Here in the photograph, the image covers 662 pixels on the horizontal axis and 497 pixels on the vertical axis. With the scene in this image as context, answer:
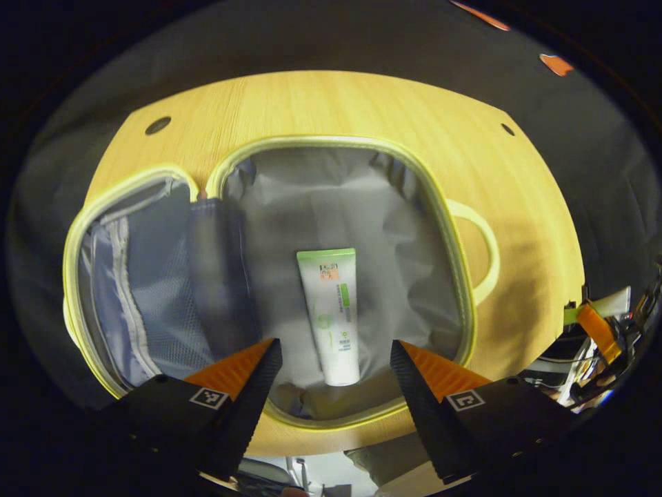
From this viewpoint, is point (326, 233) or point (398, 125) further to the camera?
point (398, 125)

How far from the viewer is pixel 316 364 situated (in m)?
0.210

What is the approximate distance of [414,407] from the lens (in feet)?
0.257

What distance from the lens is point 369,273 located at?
9.56 inches

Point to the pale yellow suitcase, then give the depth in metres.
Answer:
(338, 207), 0.254 metres

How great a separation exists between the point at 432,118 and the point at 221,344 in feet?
1.702

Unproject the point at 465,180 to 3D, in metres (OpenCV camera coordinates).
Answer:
(0.230, -0.135, 0.313)

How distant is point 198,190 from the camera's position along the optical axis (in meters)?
0.167

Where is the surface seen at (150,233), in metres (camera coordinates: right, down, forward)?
(-0.191, -0.019, 0.175)

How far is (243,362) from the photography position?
10.8 centimetres

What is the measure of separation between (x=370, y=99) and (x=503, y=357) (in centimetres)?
58.7

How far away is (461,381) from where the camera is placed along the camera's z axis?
0.251ft

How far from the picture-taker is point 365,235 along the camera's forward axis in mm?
252

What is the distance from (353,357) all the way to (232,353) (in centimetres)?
12.1

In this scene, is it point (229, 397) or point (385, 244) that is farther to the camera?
point (385, 244)

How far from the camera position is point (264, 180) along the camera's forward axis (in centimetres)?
23.3

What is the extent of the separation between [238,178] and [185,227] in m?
0.078

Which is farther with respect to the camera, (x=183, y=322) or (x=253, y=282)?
(x=253, y=282)
